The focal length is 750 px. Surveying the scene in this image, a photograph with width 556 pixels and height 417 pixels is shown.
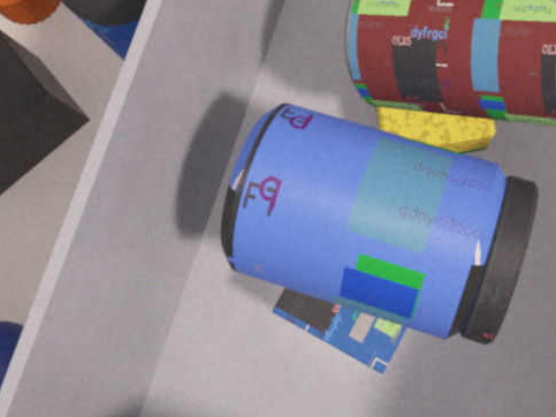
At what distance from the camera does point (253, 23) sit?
1.383 feet

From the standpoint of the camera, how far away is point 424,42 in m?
0.33

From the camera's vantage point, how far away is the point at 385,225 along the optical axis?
306 millimetres

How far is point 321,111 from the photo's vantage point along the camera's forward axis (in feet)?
1.49

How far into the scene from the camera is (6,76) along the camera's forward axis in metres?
0.43

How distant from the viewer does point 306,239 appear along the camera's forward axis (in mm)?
316

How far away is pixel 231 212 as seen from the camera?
0.32 metres

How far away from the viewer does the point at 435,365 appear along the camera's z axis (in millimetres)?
423

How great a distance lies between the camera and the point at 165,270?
40.7cm
